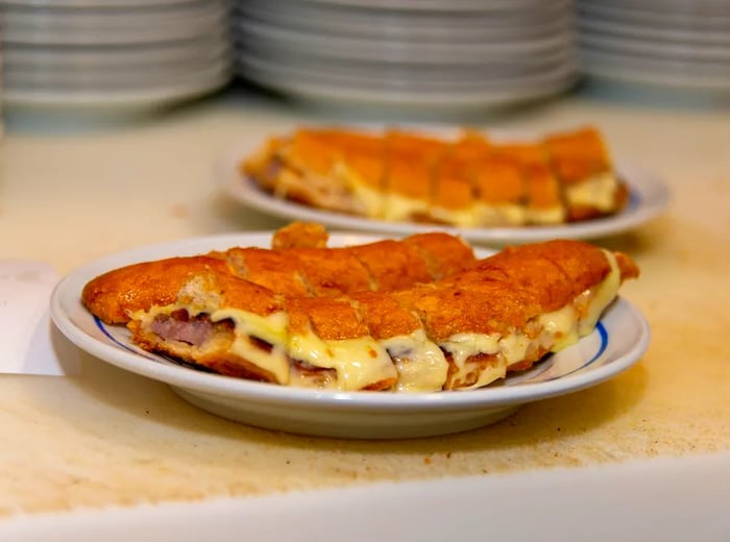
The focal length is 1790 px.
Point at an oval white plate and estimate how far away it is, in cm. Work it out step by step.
Location: (343, 408)
Endpoints: (59, 328), (623, 370)
Size in the image = √((623 - 59)² + (370 - 328)²) = 566 px
True size ≈ 24.0 cm
Distance = focal length · true size / size in the image = 1790 · 24.0 / 566 = 75.9 cm
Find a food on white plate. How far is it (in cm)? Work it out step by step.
Location: (365, 311)
Endpoints: (86, 306), (636, 273)
Size in the image = √((636 - 86)² + (306 - 273)²) = 551 px
True size ≈ 24.0 cm
Distance = focal length · true size / size in the image = 1790 · 24.0 / 551 = 78.0 cm
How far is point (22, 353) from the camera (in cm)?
81.5
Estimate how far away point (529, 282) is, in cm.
82.0
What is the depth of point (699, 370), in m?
0.88
